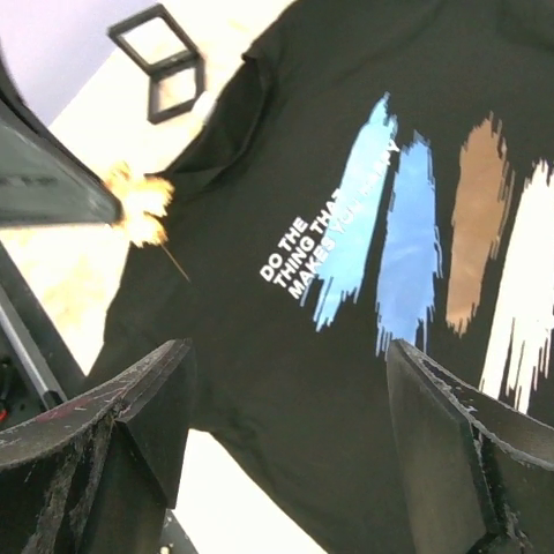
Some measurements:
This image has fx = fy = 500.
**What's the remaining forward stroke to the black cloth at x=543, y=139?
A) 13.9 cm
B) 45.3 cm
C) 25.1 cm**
C) 25.1 cm

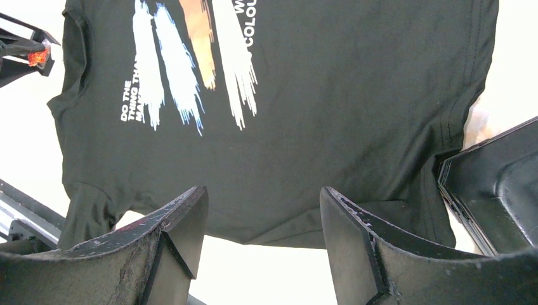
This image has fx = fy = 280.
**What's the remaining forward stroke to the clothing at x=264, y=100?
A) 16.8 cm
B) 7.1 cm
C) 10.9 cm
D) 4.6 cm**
A) 16.8 cm

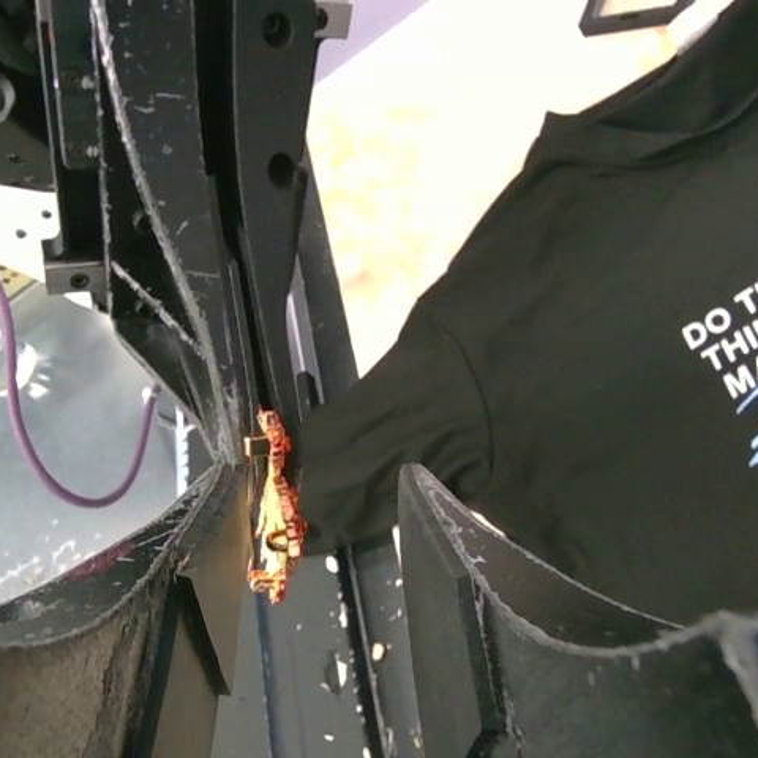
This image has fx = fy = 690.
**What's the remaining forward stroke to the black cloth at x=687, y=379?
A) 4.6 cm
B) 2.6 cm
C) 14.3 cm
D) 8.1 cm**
C) 14.3 cm

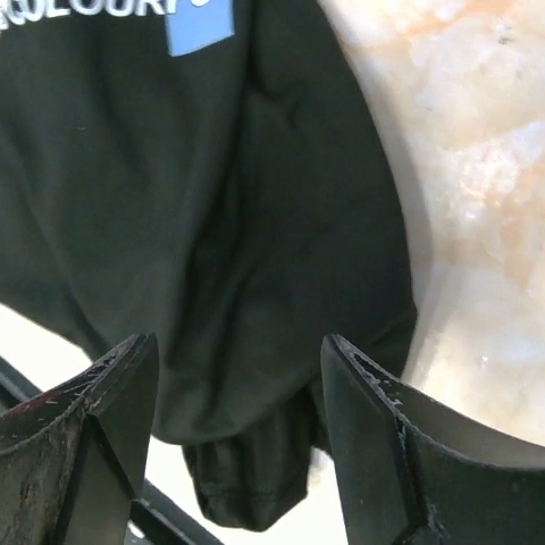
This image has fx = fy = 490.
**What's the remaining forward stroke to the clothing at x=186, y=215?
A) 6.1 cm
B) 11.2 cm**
A) 6.1 cm

